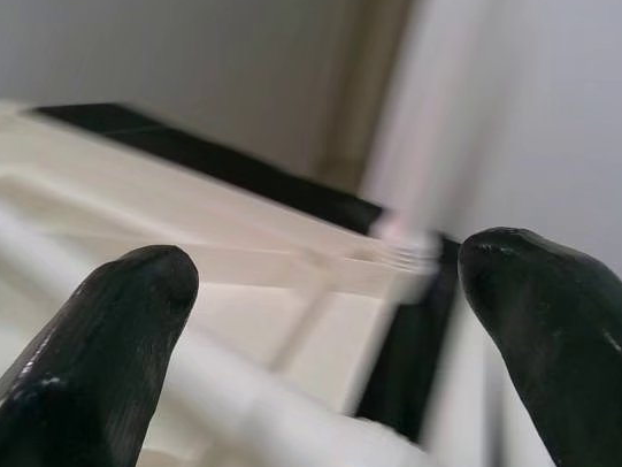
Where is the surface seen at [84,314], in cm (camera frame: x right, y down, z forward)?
(-3.2, 1.1, 6.4)

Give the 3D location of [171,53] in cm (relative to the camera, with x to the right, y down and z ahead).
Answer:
(-24.8, -32.1, 81.1)

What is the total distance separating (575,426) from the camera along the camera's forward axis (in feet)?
0.229

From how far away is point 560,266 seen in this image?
7.5cm

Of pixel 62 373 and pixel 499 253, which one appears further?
pixel 499 253

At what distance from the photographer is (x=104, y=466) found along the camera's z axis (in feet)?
0.204

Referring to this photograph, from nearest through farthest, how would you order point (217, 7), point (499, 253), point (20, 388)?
point (20, 388), point (499, 253), point (217, 7)

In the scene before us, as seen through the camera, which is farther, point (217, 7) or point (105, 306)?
point (217, 7)

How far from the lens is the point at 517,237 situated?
90 millimetres

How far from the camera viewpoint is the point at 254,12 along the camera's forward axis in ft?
2.613

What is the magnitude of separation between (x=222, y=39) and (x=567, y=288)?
83.8 cm

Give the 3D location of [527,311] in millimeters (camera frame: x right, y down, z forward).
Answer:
(36, 13, 80)

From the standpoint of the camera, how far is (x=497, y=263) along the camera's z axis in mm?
90

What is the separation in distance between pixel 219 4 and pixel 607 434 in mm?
867

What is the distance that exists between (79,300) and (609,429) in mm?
76

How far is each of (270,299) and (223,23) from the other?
24.14 inches

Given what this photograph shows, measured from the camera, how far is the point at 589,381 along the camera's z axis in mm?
67

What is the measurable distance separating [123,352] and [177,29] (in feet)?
2.795

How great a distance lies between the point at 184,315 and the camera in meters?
0.099

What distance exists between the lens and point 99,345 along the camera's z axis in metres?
0.062

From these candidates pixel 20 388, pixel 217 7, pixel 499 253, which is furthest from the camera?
pixel 217 7
